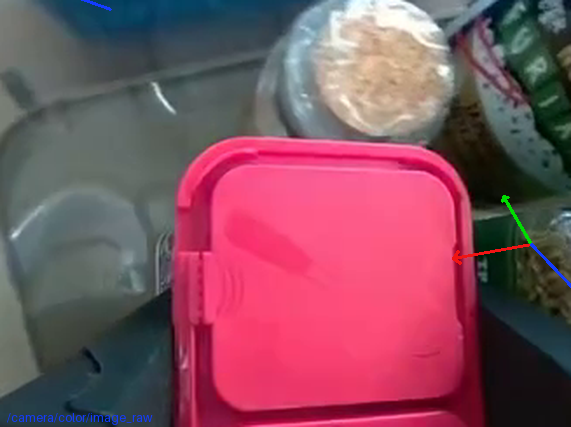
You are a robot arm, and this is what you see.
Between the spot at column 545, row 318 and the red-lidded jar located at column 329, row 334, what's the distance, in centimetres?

approx 3.3cm

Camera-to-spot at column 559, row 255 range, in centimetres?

That's 9.5cm.

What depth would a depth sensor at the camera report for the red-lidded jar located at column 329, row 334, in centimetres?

That's 7.9cm.

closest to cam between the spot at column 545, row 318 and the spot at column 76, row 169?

The spot at column 545, row 318 is closest.

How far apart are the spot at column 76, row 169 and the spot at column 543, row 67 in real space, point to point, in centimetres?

Best guess: 12.1cm.

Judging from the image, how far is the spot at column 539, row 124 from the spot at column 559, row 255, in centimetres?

Just about 3.1cm.

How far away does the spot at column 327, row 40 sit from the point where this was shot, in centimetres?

About 11.6cm.

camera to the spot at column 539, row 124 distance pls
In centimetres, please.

Looks like 11.3cm.

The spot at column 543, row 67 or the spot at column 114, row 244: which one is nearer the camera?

The spot at column 543, row 67 sits closer.

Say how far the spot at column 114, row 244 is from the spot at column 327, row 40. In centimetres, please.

8.4cm

